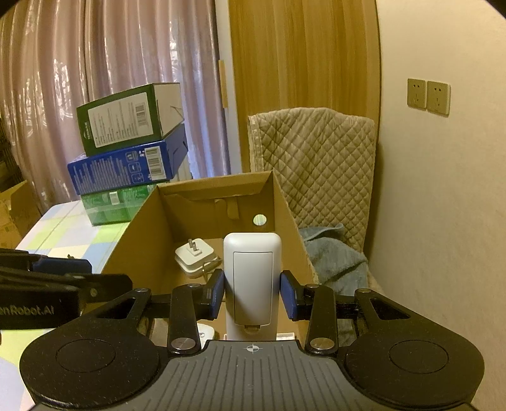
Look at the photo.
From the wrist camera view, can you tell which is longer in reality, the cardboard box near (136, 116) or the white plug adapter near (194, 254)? cardboard box
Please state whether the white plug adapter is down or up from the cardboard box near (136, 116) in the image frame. down
